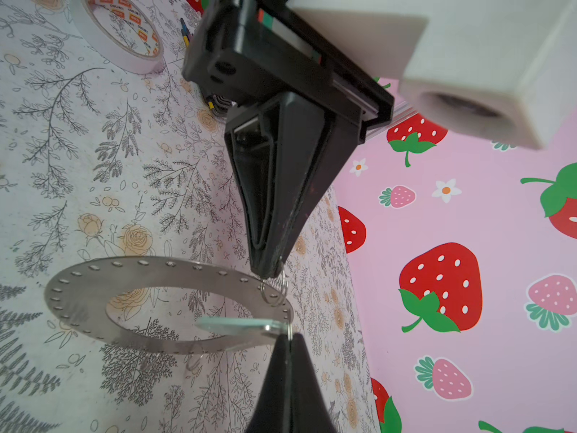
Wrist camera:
estimated 3D distance, the point at (90, 379) to the point at (135, 346)	3.1 cm
depth of the point at (172, 364)	22.7 cm
more distant: the point at (135, 346) or the point at (533, 399)	The point at (533, 399)
